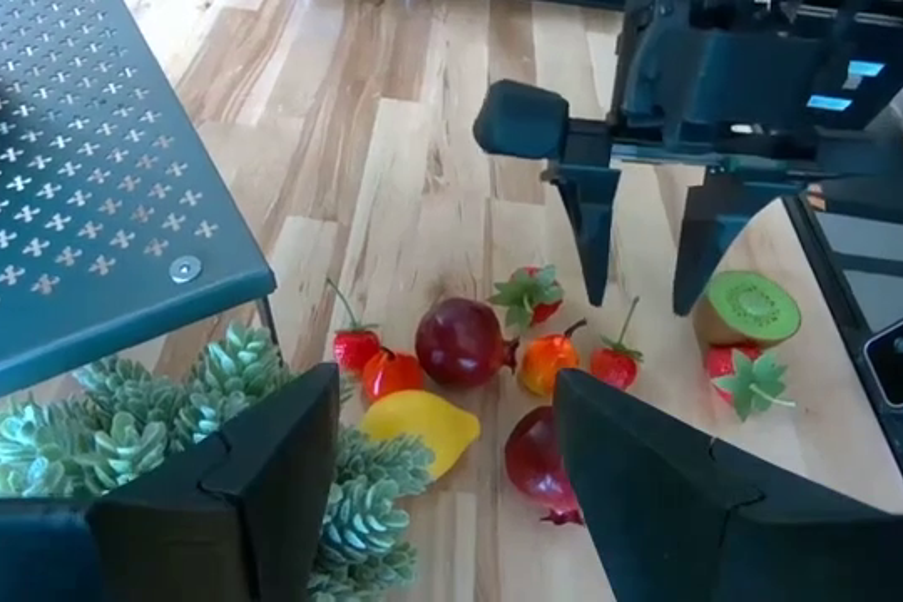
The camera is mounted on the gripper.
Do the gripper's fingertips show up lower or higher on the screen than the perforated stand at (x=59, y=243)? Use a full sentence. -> In the image, the gripper's fingertips appear lower than the perforated stand at (x=59, y=243).
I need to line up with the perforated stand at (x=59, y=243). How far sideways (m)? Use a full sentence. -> The horizontal offset in the image from the tool tip to the perforated stand at (x=59, y=243) is 0.118 meters left.
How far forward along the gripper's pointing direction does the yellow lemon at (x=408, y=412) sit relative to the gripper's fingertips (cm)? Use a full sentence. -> The forward offset of the yellow lemon at (x=408, y=412) from the gripper's fingertips along the gripper's axis is 12.8 centimeters.
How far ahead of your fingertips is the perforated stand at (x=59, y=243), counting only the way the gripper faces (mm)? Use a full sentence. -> Looking down the gripper's axis, the fingertips are behind the perforated stand at (x=59, y=243) by 69 millimeters.
